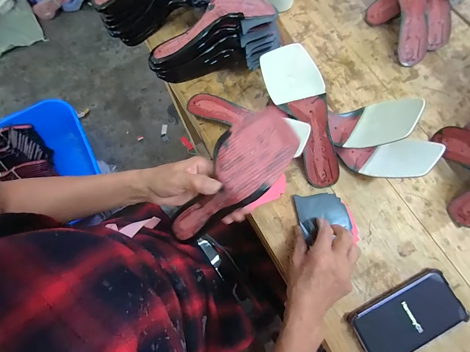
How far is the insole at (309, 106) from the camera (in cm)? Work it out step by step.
Endpoints: (276, 48), (337, 181)
True size ≈ 24.7 cm
Size in the image = √((337 - 276)² + (181 - 48)²) = 146 px
Focal length ≈ 230 px
Distance = focal length × true size / size in the image = 230 × 24.7 / 146 = 38.9 cm
